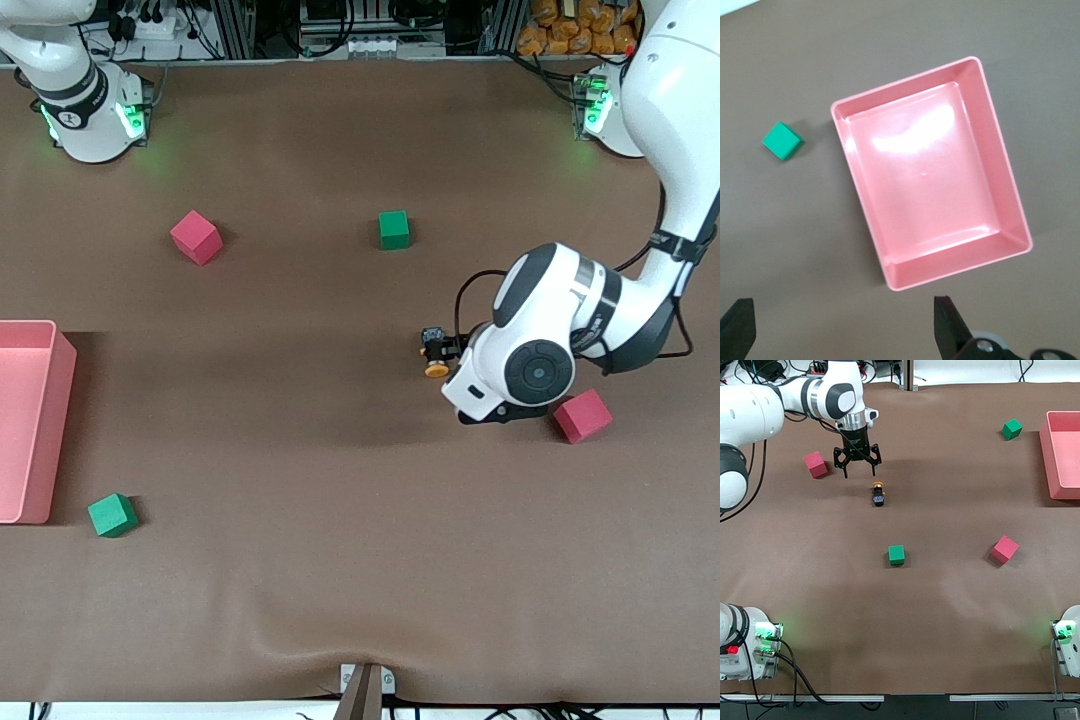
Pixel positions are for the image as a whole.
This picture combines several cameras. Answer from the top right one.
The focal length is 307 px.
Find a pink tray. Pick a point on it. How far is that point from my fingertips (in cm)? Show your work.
Where the fingertips would meet: pixel (844, 302), depth ≈ 16.4 cm
Pink tray: pixel (926, 178), depth ≈ 58.0 cm
Ahead = object depth - fingertip depth = 58.0 - 16.4 = 41.6 cm
Right of the fingertips ≈ 12.8 cm
Down from the fingertips ≈ -8.4 cm
Total distance = sqrt(ahead^2 + right^2 + down^2) = sqrt(41.6^2 + 12.8^2 + (-8.4)^2) = 44.3 cm
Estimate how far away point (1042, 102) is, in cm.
55.8
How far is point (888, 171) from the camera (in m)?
0.583
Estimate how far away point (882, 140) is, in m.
0.577
